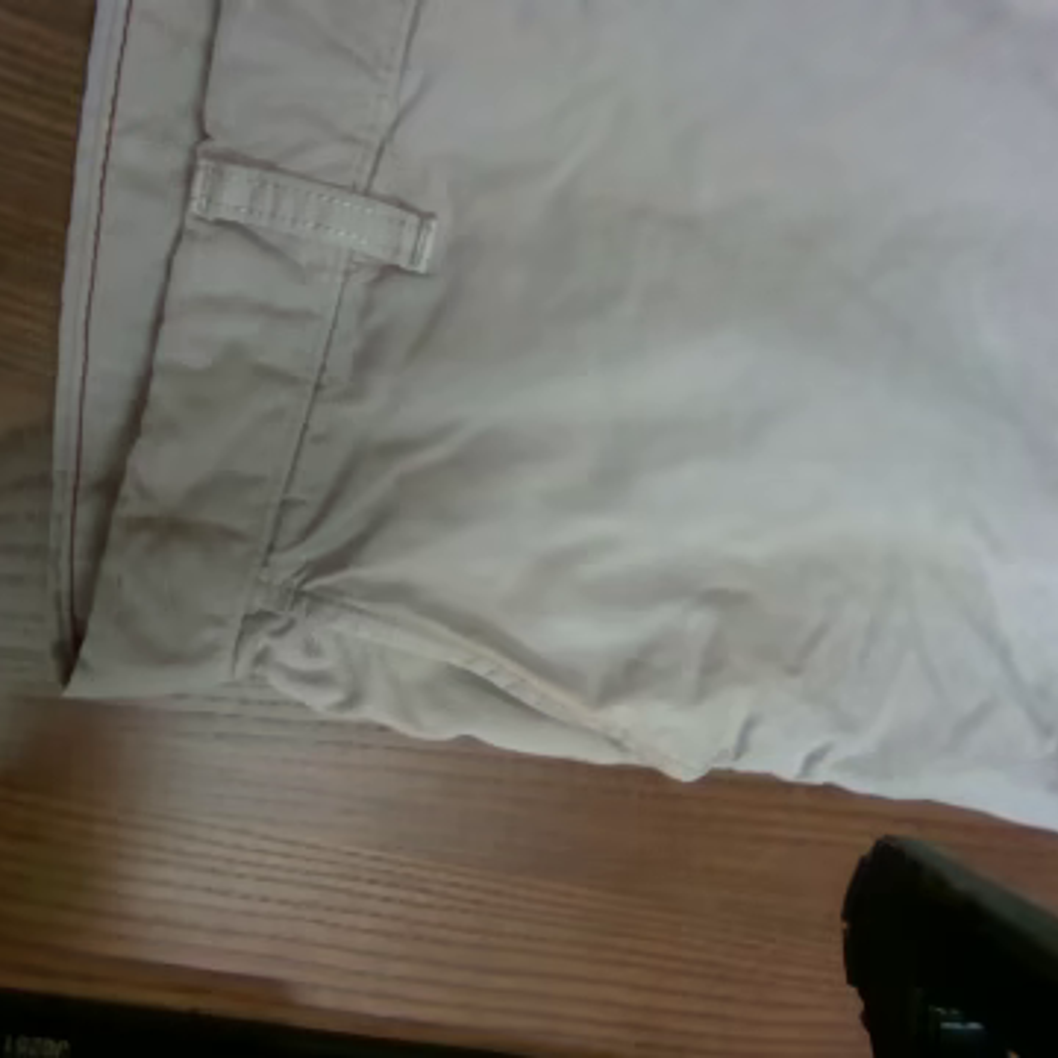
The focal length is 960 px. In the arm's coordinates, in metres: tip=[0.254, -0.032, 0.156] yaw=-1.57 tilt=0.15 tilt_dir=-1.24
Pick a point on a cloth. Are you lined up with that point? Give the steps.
Cloth: at (703, 362)
Where the gripper would land: (316, 420)
Offset right in the image ≈ 0.099 m
Offset up in the image ≈ 0.013 m
Image right, in the arm's axes = (cos(yaw), sin(yaw)) = (cos(-1.57), sin(-1.57)) = (0.001, -1.000)
Image up, in the arm's axes = (-sin(yaw), cos(yaw)) = (1.000, 0.001)
Move = offset right * image right + offset up * image up = 0.099 * (0.001, -1.000) + 0.013 * (1.000, 0.001) = (0.013, -0.099) m
Target = tip + move = (0.254, -0.032) + (0.013, -0.099) = (0.267, -0.131) m
Length of the move = sqrt(0.013^2 + (-0.099)^2) = 0.100 m
Lined up (within 0.02 m)? 0.100 >= 0.02, so no
